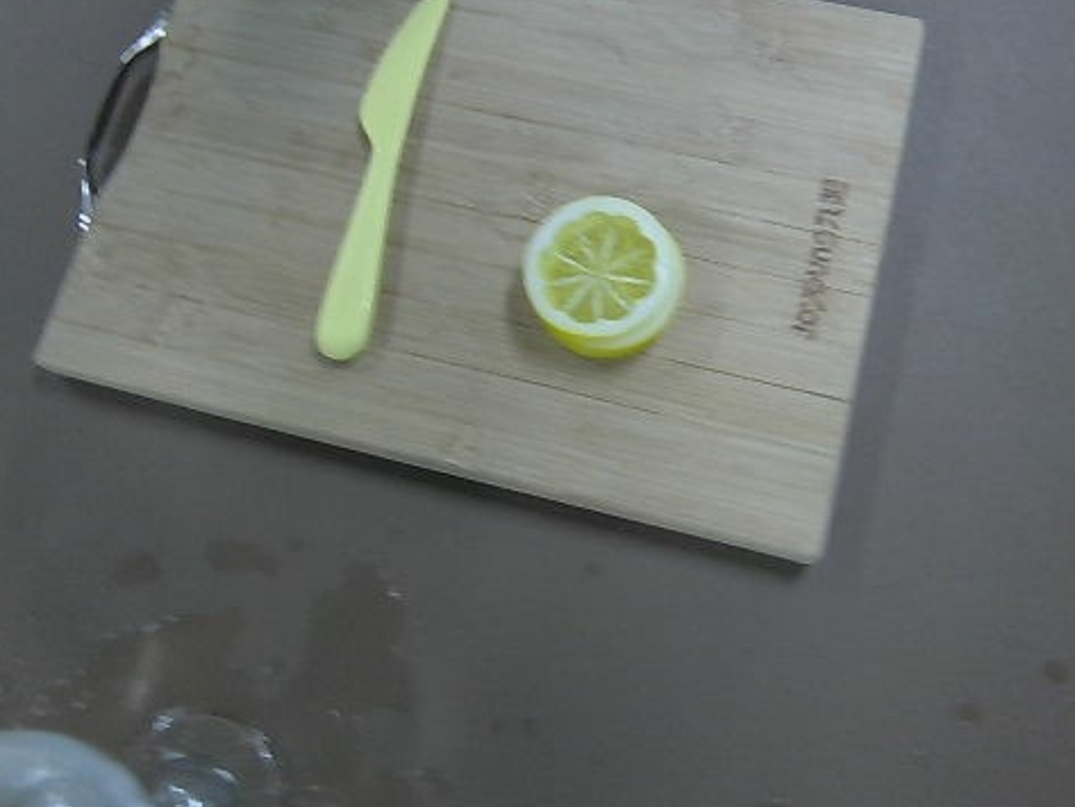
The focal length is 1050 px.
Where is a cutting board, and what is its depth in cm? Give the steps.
Pixel: (742, 112)
Edges: (127, 147), (870, 293)
Size in the image = √((870 − 127)² + (293 − 147)²) = 757 px
Real size ≈ 32.1 cm
Distance from the camera = focal length × real size ÷ size in the image = 1050 × 32.1 ÷ 757 = 44.5 cm
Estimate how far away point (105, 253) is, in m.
0.447
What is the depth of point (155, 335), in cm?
43.6
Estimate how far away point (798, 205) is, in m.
0.434
